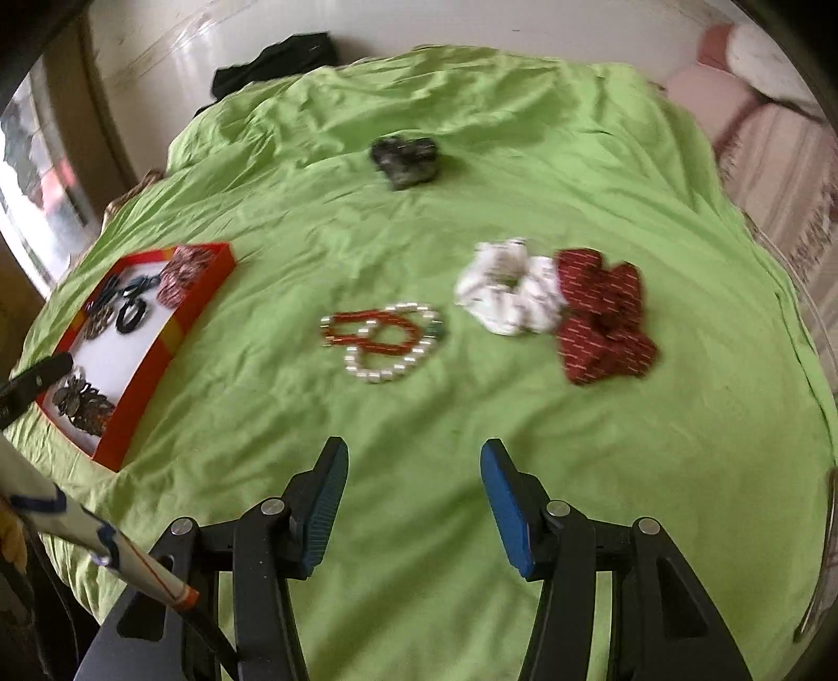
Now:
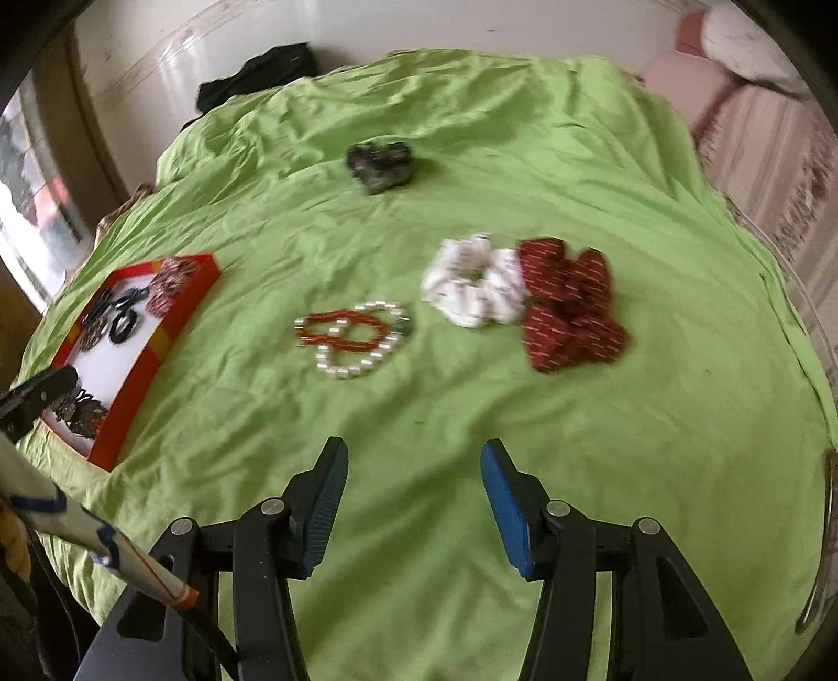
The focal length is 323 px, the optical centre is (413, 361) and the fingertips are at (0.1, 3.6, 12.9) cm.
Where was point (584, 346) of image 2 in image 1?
[618, 360]
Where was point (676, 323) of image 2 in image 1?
[699, 339]
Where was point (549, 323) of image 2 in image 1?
[586, 335]
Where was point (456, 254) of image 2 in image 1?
[493, 259]
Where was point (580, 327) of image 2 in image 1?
[615, 341]
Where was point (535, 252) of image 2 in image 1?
[575, 263]
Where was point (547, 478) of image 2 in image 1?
[580, 491]
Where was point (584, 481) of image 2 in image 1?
[614, 494]
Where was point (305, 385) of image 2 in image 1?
[332, 388]
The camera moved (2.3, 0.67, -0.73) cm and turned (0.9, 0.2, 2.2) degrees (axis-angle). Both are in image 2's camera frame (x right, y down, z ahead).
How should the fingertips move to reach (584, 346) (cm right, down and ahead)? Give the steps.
Match in image 1: (618, 360)
Lens distortion: too large to triangulate
Depth by eye ≈ 19.1 cm
Right of the camera ≈ 11.2 cm
Down from the camera ≈ -0.9 cm
From the fingertips = (right, down, depth) − fingertips = (11.2, -0.9, 19.1) − (0.1, 3.6, 12.9) = (11.1, -4.5, 6.2) cm
Would closing now pinch that exact spot? no
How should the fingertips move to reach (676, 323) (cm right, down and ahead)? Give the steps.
Match in image 1: (699, 339)
Lens distortion: too large to triangulate
Depth by eye ≈ 20.6 cm
Right of the camera ≈ 22.5 cm
Down from the camera ≈ -3.2 cm
From the fingertips = (right, down, depth) − fingertips = (22.5, -3.2, 20.6) − (0.1, 3.6, 12.9) = (22.4, -6.8, 7.7) cm
Would closing now pinch that exact spot? no
